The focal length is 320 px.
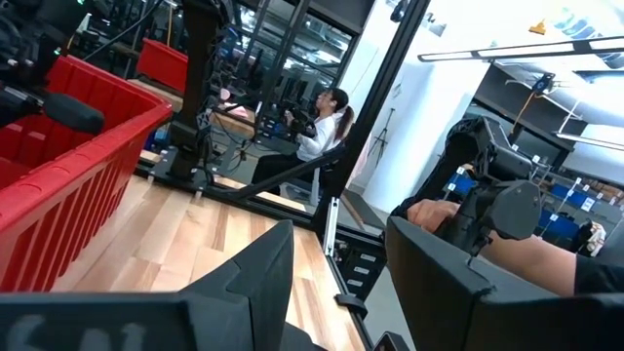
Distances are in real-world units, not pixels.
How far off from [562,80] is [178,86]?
5.444m

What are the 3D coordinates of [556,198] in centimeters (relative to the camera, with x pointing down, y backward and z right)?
(33.6, -529.6, 410.8)

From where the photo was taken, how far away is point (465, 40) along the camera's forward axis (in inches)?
164.85

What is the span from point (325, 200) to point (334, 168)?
8.8 cm

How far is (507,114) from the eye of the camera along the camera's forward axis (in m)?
5.256

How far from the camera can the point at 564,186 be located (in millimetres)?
5252

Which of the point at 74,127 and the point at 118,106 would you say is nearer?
the point at 74,127

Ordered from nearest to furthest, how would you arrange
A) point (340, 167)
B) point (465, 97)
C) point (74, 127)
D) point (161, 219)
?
point (74, 127)
point (161, 219)
point (340, 167)
point (465, 97)

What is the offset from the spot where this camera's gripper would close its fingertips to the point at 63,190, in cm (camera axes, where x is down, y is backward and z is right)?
(-1.2, -7.8, -16.0)

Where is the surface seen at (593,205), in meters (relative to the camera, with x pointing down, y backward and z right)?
(0.435, -5.093, 4.558)

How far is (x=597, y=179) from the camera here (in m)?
5.050

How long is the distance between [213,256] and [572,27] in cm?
451.4

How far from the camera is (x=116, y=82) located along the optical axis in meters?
0.524

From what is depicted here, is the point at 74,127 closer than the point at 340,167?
Yes

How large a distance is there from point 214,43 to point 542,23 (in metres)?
4.352

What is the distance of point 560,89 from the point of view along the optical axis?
15.902 feet

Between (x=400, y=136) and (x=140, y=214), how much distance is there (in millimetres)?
4730

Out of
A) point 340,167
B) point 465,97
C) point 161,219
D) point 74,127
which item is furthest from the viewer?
point 465,97

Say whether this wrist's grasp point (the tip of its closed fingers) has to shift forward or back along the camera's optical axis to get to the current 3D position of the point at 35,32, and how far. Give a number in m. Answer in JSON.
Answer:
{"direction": "forward", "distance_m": 0.200}

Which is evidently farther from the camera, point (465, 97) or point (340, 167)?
point (465, 97)

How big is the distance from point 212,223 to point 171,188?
15.1 cm

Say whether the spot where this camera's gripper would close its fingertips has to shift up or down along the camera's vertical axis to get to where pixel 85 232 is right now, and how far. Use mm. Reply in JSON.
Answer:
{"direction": "down", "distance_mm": 48}

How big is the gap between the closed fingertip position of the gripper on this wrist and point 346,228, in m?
0.799

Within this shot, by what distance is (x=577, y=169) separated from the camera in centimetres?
517.5

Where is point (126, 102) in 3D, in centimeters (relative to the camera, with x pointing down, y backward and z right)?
(-12.9, -53.2, -31.9)

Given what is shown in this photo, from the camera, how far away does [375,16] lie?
4653mm

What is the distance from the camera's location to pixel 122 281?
40.4 cm
